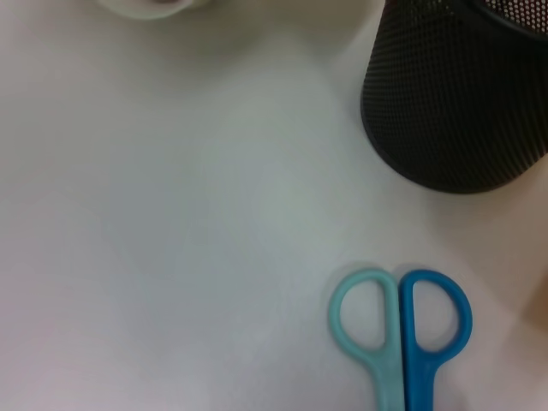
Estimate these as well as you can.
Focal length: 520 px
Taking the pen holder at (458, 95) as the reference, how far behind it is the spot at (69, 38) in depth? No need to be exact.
Approx. 84 mm
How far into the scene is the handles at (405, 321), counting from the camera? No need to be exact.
Approx. 193 mm
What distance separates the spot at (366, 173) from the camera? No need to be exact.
Approx. 213 mm
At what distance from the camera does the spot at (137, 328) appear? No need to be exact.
Approx. 197 mm
